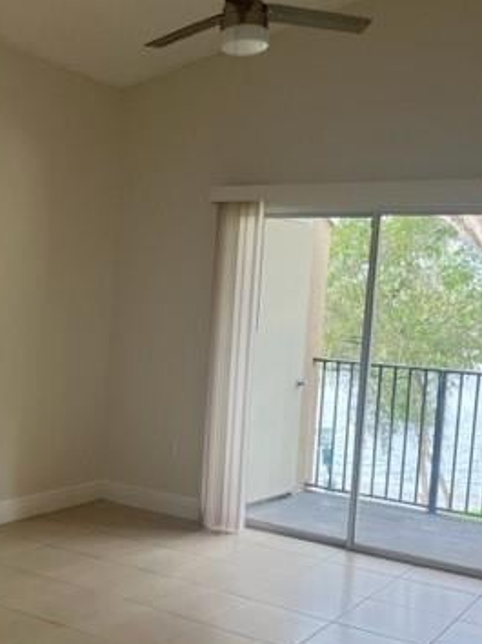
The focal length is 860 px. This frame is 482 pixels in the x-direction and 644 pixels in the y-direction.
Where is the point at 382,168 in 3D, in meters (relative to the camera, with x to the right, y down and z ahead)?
(0.79, -0.86, 4.94)

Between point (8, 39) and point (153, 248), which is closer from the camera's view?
point (8, 39)

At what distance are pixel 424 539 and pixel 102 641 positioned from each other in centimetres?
250

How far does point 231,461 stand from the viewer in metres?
5.27

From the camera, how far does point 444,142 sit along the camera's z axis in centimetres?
477

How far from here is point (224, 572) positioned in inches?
177

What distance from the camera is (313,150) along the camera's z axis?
5148 mm

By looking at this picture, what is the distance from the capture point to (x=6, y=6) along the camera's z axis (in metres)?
4.47

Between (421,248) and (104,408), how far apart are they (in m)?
2.38

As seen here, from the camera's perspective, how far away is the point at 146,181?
5741 millimetres

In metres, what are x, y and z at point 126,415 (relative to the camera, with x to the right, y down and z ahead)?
(-0.79, 0.64, 5.81)

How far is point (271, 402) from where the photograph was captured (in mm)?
5970

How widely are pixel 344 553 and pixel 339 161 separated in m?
2.29

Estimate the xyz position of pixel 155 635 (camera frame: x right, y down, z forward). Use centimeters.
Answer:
(-36, 133, 354)

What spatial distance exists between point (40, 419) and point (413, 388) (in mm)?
2358

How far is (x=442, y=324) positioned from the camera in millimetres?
5027

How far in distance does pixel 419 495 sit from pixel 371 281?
60.5 inches

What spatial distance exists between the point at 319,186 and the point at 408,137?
561mm

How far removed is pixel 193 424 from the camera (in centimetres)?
554

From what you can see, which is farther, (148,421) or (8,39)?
(148,421)

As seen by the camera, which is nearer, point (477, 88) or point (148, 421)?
point (477, 88)
